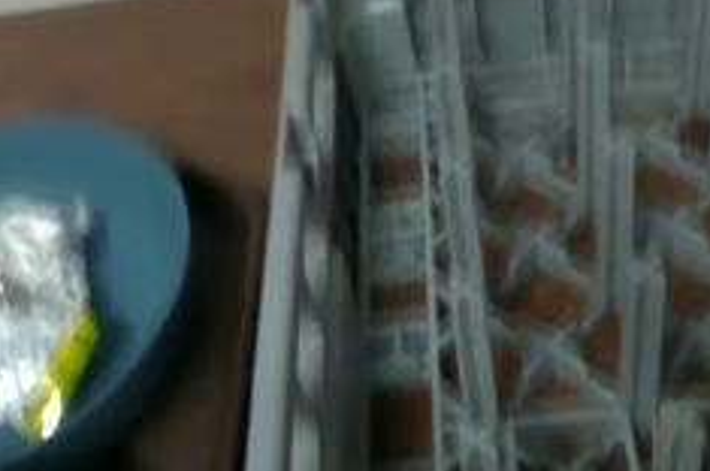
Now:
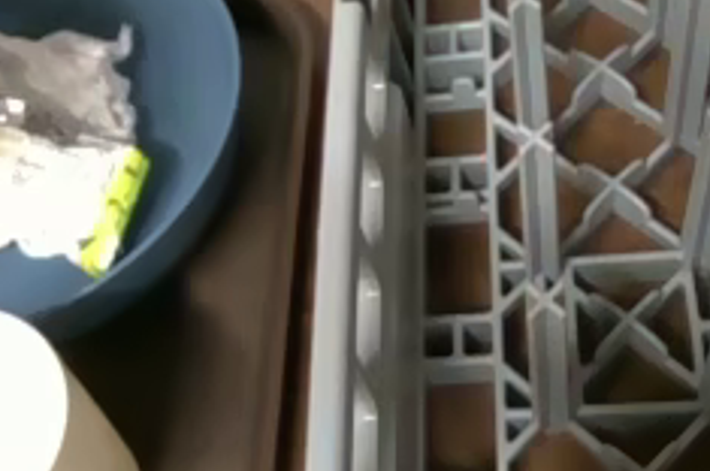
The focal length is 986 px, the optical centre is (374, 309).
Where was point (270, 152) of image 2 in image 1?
[218, 323]
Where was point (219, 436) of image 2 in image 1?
out of view
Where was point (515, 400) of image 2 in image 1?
out of view
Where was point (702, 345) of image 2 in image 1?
out of view
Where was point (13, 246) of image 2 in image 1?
out of view
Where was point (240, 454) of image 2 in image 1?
out of view
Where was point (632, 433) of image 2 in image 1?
out of view
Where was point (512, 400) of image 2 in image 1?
out of view
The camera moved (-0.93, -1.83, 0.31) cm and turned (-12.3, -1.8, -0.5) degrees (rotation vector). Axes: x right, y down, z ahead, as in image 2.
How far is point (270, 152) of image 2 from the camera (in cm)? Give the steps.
In image 1: (218, 323)
Lens distortion: small
With the camera's turn undone = (218, 323) rotated by (12.3, 1.8, 0.5) degrees = (248, 108)
Shift in y = 108 − 152 = -44 px
Pixels from centre = 108 − 309 = -201 px
Depth = (focal length × move down − pixels from centre × move ahead) / shift = (986 × (-1.83) − (-201) × 0.31) / (-44) = (-1804.38 − (-62.31)) / (-44) = -1742.07 / (-44) = 39.6 cm
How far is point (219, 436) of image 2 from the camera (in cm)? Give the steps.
In image 1: out of view, so can't triangulate
Estimated depth ≈ 35.1 cm
